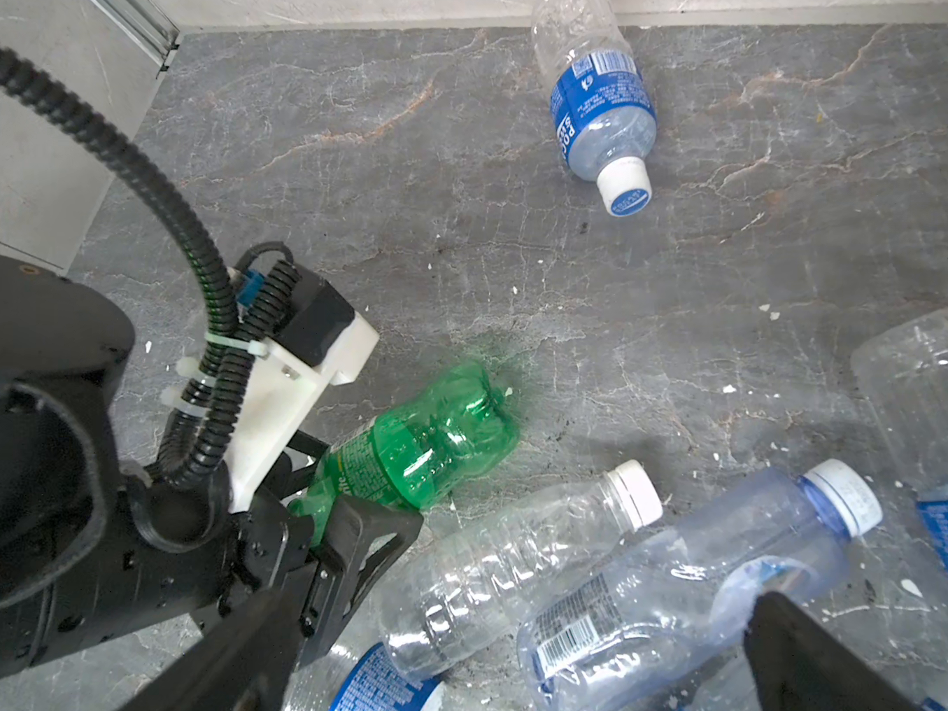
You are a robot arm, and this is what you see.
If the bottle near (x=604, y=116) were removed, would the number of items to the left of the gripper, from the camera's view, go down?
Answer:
No
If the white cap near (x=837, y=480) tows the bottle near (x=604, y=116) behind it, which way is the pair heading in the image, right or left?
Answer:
Right
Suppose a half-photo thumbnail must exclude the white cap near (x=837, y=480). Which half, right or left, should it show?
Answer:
Left
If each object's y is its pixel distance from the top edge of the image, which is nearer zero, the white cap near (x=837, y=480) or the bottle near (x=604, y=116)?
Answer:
The bottle
